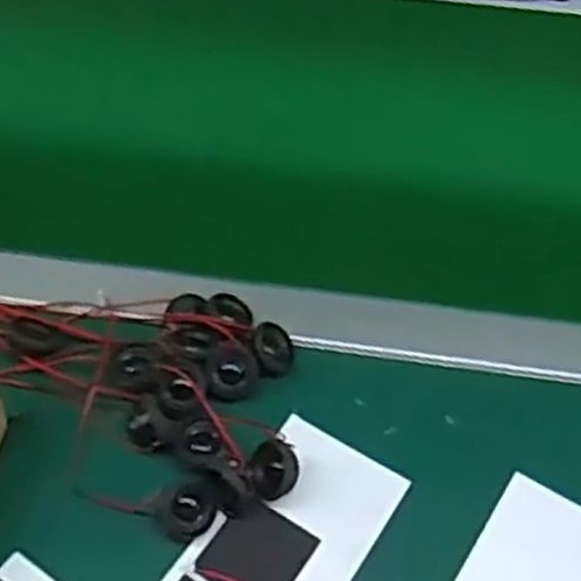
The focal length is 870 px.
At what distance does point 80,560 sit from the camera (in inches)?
19.32

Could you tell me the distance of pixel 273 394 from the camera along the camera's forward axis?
0.541m

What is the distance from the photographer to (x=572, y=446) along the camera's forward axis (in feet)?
1.687

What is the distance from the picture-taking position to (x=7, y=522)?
509 millimetres

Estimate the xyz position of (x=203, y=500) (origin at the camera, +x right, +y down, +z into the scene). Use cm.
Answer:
(-4.6, 11.2, 48.7)

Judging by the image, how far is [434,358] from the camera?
22.03 inches

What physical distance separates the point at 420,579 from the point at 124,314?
246 mm

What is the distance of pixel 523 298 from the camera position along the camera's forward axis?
1.471 metres

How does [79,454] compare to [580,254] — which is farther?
[580,254]

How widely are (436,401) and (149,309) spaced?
7.65 inches

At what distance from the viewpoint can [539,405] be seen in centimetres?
53.3

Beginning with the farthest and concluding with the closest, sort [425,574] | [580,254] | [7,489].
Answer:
1. [580,254]
2. [7,489]
3. [425,574]

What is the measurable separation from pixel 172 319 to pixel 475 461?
209mm

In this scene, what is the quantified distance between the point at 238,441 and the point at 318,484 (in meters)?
0.051

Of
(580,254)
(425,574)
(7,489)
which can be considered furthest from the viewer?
(580,254)

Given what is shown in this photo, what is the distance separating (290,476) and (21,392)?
17.7 centimetres

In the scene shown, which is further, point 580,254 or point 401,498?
point 580,254

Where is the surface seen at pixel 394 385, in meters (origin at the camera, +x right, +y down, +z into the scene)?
(0.065, 0.059, 0.548)

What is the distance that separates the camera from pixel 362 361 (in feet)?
1.827

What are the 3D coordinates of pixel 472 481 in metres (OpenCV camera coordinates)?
(0.104, 0.108, 0.503)

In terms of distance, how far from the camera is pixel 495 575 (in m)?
0.470

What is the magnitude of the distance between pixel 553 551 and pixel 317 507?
0.130 meters

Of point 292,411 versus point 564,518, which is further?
point 292,411
